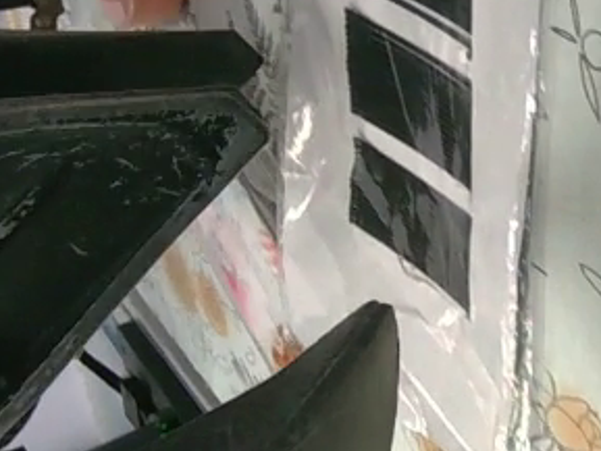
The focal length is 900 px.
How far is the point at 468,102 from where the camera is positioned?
171 millimetres

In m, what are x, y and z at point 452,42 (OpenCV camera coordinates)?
(0.029, -0.035, 0.171)

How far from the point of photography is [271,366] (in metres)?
0.33

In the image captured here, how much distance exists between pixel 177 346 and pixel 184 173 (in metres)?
0.28

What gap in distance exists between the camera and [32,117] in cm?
17.7

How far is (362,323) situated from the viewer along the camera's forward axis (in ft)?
0.43

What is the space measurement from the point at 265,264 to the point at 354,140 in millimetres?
92

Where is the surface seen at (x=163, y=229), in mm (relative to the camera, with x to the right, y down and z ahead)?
(-25, 1, 188)

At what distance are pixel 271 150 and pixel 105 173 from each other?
0.09 meters

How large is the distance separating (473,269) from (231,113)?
5.8 cm

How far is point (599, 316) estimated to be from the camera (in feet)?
0.51

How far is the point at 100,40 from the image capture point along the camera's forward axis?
9.91 inches

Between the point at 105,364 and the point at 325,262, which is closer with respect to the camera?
the point at 325,262

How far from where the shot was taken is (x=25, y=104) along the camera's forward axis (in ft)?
0.59

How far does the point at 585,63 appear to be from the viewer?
5.43 inches

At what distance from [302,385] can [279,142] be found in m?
0.16

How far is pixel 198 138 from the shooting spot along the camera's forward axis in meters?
0.18

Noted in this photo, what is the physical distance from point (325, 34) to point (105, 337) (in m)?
0.39

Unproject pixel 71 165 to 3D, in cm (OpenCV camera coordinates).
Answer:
(-4.1, -1.1, 18.2)
